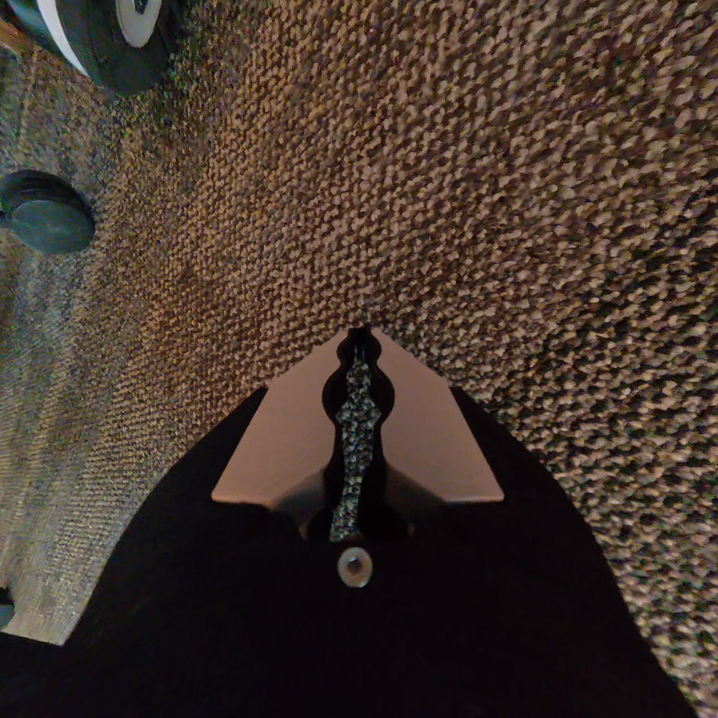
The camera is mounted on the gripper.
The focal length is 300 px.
Query: Guess how far the point at column 218, row 353 is from the lens. Give it in metres. A rough figure will do. Number only.
Result: 0.22
Query: How far from the camera would you say the point at column 31, row 565 is? Give it in metres. A rough figure will do. Number only.
Result: 0.43
Query: dist the wheel at column 109, row 35 to the point at column 455, row 377? Give it in metres. A rough figure will do. Number only.
Result: 0.27
Query: Find out if the point at column 455, row 377 is farther than 0.1 m from the camera
Result: yes
Query: Is the distance from the camera to the point at column 521, row 12 smaller than the distance from the camera to the wheel at column 109, row 35?
Result: yes
